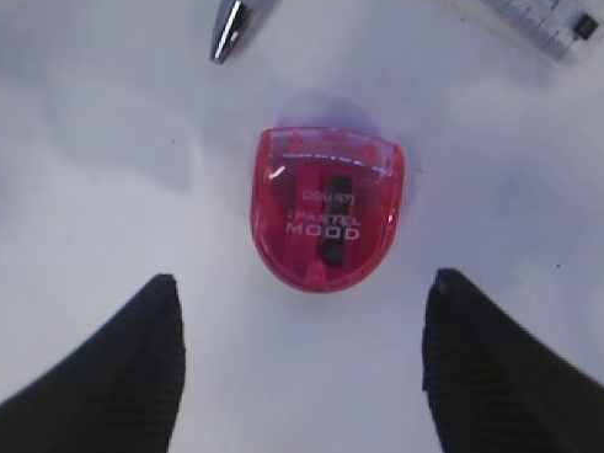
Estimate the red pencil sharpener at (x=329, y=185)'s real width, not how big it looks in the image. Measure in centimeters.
Looks like 3.6 centimeters.
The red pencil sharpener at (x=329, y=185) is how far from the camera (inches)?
Close to 5.7 inches.
